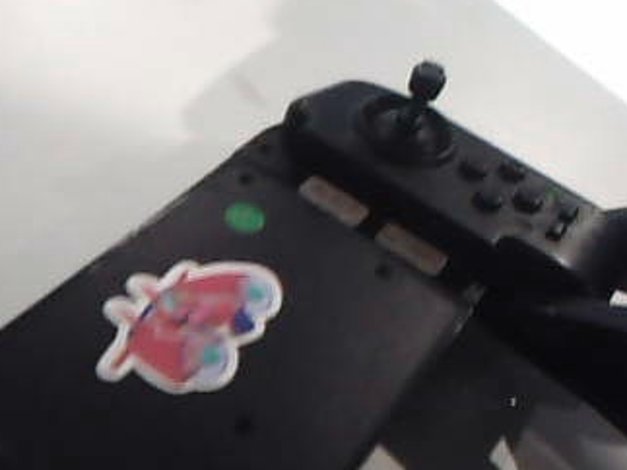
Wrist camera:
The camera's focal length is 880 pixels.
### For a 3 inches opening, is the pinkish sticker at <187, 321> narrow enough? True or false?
True.

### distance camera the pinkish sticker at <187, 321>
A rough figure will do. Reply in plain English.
Around 8 inches.

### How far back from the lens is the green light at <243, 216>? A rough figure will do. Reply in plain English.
That's 10 inches.

